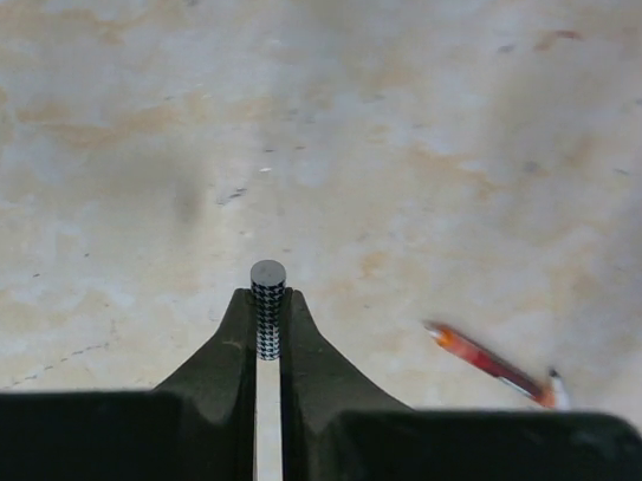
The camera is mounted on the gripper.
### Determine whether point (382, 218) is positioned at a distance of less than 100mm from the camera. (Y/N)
N

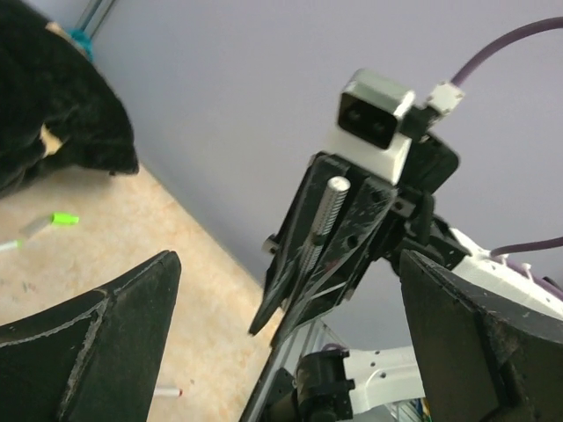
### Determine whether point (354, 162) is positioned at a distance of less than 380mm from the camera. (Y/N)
Y

